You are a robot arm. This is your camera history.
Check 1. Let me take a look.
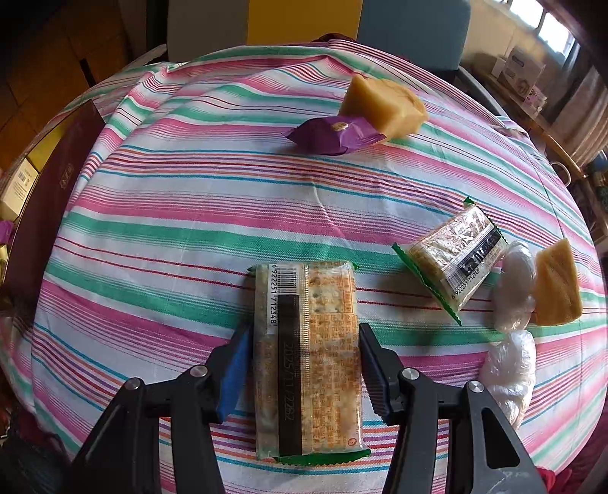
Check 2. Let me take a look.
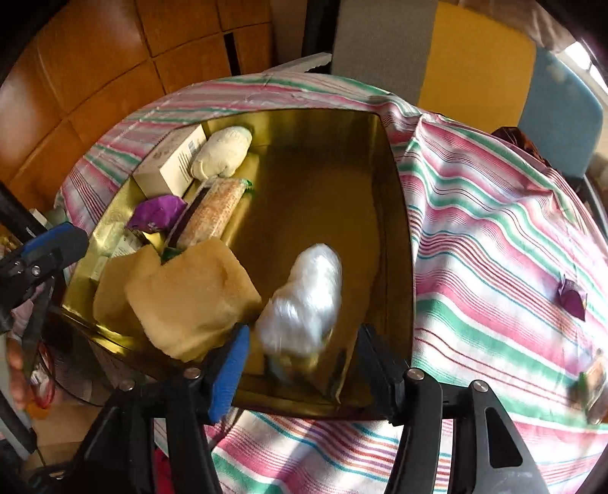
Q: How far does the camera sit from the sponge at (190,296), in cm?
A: approximately 12.3 cm
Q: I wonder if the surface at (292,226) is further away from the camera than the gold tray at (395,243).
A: yes
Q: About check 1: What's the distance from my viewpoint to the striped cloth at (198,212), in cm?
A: approximately 14.6 cm
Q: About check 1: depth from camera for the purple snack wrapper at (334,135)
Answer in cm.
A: approximately 14.2 cm
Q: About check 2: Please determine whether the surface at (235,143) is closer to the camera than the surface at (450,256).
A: no
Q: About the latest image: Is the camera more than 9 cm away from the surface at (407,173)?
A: yes
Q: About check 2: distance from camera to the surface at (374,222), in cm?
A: approximately 20.3 cm
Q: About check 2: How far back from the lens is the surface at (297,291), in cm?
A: approximately 12.6 cm
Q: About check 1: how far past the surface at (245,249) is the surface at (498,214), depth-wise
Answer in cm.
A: approximately 3.1 cm
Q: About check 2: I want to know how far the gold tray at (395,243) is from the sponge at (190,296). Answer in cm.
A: approximately 14.0 cm
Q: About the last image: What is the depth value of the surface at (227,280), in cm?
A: approximately 13.0 cm
